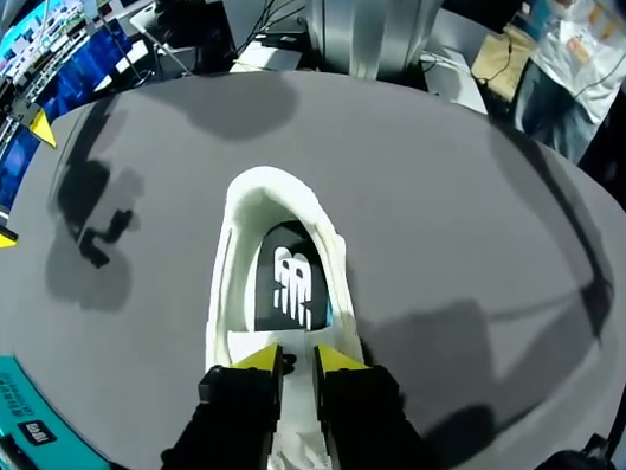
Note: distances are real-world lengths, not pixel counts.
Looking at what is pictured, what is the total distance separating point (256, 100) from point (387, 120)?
0.174 metres

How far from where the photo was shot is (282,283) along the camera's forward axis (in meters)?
0.181

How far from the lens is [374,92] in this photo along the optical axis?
0.299 meters

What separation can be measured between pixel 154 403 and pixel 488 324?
1.173 ft

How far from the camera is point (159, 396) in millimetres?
181

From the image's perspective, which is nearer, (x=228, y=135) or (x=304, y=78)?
(x=228, y=135)

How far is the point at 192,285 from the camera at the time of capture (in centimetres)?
22.1

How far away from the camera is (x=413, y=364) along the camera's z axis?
191 millimetres

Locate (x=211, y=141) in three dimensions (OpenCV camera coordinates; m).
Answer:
(-0.125, -0.118, 0.278)

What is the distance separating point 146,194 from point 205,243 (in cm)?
11.7

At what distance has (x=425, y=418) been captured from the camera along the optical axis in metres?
0.171

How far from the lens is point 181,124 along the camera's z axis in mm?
293

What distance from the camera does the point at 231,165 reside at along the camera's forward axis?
0.264m

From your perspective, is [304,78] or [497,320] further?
[304,78]

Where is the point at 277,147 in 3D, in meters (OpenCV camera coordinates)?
(-0.040, -0.099, 0.269)

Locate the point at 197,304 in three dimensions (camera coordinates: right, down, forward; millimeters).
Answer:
(-111, 65, 214)

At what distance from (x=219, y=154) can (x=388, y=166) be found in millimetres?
192

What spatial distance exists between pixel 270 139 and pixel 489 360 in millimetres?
342

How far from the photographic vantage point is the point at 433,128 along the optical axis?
278 millimetres

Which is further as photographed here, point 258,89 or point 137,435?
point 258,89

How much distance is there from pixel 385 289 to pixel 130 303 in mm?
266
